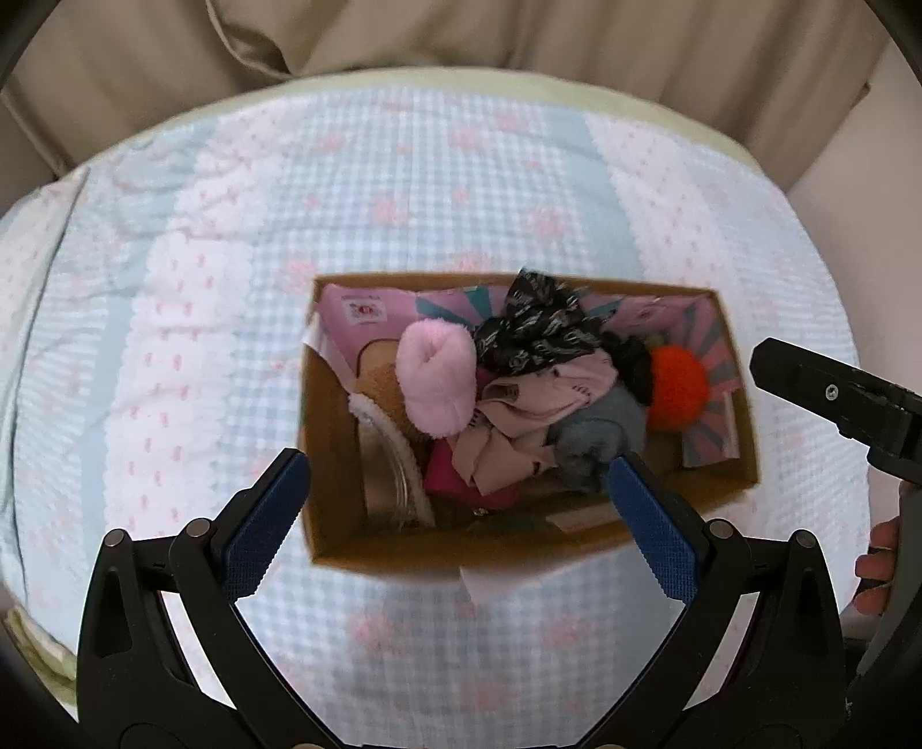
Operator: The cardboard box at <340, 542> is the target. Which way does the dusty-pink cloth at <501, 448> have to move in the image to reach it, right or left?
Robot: left
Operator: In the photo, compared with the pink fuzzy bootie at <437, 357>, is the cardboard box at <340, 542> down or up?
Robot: down
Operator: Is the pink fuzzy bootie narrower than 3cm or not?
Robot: No
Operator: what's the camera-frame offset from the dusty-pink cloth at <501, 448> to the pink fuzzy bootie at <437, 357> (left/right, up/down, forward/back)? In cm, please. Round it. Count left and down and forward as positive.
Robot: +4, -6, -2
